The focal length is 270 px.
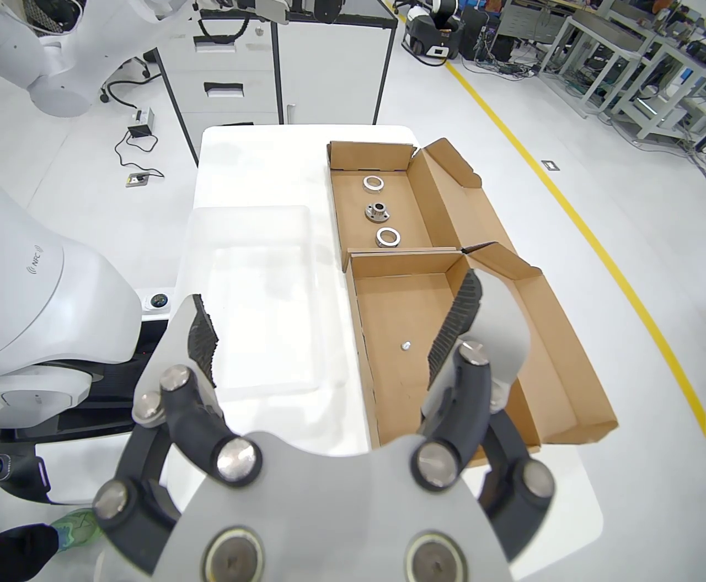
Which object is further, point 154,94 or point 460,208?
point 154,94

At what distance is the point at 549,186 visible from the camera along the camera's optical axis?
191.4 cm

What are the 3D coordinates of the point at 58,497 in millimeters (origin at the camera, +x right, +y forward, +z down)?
(-657, 551, 507)

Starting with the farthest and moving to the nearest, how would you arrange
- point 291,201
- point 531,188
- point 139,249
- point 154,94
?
1. point 154,94
2. point 531,188
3. point 139,249
4. point 291,201

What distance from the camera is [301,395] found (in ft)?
1.298

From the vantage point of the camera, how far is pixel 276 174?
63.8 cm

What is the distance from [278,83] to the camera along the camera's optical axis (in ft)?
2.936

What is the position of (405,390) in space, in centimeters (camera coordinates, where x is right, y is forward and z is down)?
(9.9, 41.0, 17.1)

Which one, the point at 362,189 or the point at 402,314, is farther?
the point at 362,189

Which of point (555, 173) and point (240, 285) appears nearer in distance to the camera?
point (240, 285)

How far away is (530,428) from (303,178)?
0.640 meters

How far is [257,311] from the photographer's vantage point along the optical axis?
0.454 m

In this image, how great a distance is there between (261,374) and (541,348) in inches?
21.12

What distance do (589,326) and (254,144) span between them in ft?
5.856

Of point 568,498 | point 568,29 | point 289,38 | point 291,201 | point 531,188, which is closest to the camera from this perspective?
point 568,498

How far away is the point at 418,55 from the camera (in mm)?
2993

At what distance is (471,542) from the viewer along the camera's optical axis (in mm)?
46

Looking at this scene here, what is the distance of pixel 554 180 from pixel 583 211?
333mm

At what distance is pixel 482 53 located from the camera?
3.063 m

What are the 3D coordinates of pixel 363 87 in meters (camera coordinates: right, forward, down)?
(0.079, 0.931, -0.691)

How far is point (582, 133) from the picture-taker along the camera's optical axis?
2406 millimetres

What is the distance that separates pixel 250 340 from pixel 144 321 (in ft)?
1.645

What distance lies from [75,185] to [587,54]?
17.547 feet
